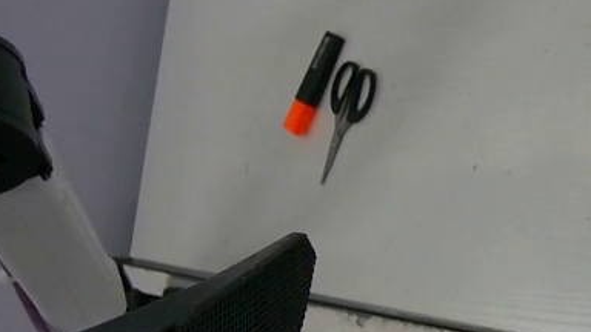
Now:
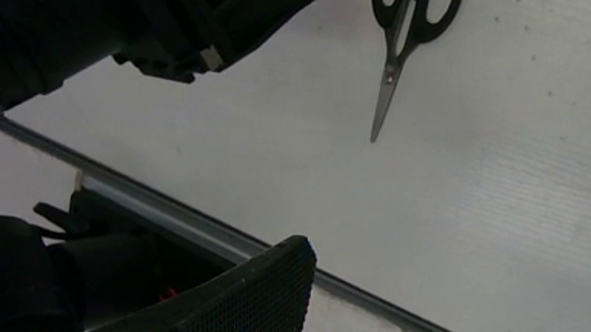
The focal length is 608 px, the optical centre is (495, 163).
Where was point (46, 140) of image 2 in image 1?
[154, 256]
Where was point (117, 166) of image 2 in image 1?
[193, 259]
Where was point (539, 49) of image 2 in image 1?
[411, 108]
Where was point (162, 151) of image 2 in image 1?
[219, 239]
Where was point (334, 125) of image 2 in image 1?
[312, 188]
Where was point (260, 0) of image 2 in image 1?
moved
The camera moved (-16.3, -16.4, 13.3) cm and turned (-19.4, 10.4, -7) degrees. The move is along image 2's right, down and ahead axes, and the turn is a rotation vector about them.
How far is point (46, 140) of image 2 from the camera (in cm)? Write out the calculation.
Same point in image 1: (154, 256)
Lens distortion: too large to triangulate
Estimated depth ≈ 51.6 cm
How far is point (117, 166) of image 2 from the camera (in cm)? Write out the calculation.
Same point in image 1: (193, 259)
Lens distortion: small
Corrected for the turn = (193, 259) rotated by (19.4, -10.4, 7) degrees = (36, -1)
Shift in y = -1 - 166 = -167 px
Pixels from centre = -1 - 163 = -164 px
Depth = (focal length · move down - pixels from centre · move ahead) / shift = (608 · (-16.4) - (-164) · 13.3) / (-167) = (-9971.2 - (-2181.2)) / (-167) = -7790 / (-167) = 46.6 cm
